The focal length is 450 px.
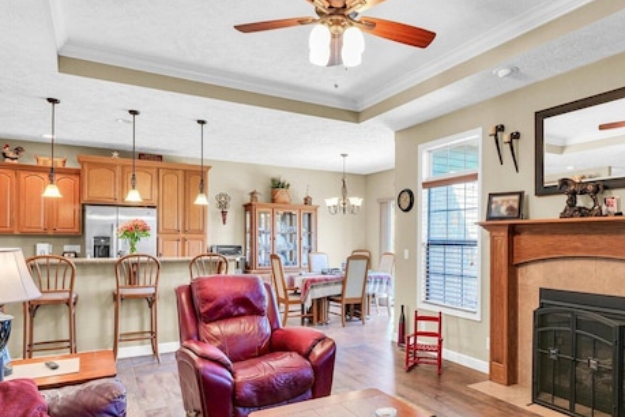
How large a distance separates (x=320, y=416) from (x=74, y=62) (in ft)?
11.7

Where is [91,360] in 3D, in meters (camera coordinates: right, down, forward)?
(-1.30, 0.91, 2.72)

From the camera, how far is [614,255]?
114 inches

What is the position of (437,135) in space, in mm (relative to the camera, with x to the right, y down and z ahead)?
(1371, -786, 4786)

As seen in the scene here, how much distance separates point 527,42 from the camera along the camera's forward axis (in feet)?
10.3

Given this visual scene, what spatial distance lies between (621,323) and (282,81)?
3610 mm

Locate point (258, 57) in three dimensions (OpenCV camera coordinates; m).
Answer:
(-0.46, -1.31, 4.05)

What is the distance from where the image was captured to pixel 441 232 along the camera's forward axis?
4.76 metres

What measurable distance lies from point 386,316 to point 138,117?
14.9 ft

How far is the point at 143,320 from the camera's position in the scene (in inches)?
193

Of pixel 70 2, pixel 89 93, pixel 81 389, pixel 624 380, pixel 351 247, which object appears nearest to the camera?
pixel 81 389

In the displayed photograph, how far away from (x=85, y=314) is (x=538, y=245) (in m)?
4.35

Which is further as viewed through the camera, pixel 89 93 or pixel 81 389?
pixel 89 93

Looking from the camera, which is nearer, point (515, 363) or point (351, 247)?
point (515, 363)

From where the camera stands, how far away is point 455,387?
11.8 ft

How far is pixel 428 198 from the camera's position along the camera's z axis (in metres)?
4.99

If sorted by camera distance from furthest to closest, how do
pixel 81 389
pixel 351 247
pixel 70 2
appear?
pixel 351 247 > pixel 70 2 > pixel 81 389

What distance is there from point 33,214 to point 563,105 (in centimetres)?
664

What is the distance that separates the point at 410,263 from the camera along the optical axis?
5.11 meters

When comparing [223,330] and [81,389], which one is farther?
[223,330]

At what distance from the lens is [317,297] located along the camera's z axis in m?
6.34

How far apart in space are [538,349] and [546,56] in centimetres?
223

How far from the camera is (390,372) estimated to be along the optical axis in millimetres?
4091
